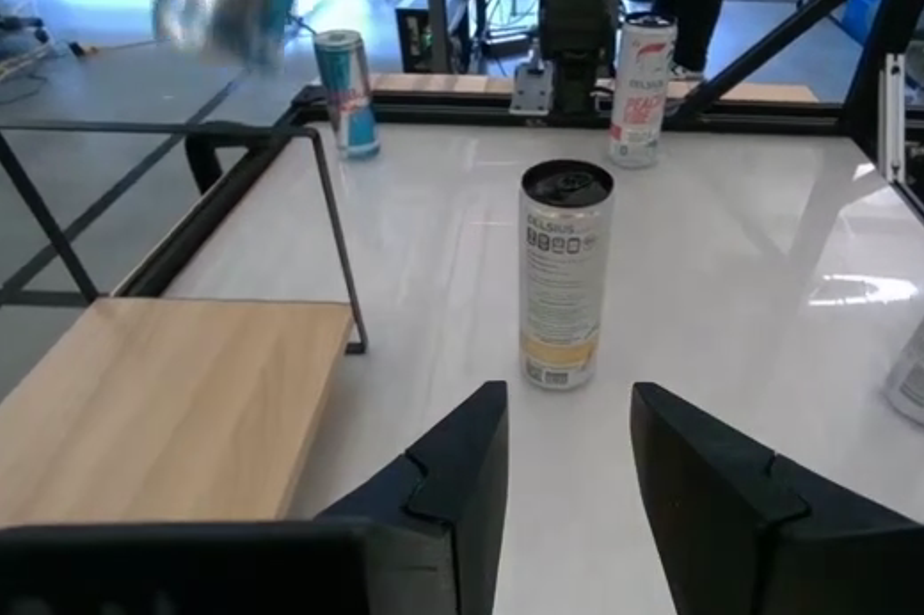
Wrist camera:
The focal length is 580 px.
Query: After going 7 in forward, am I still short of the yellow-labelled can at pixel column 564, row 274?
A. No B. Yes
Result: B
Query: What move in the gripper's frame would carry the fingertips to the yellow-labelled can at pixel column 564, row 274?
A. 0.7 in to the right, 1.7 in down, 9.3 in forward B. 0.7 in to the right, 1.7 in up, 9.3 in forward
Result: A
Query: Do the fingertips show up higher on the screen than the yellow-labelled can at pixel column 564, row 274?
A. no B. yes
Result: A
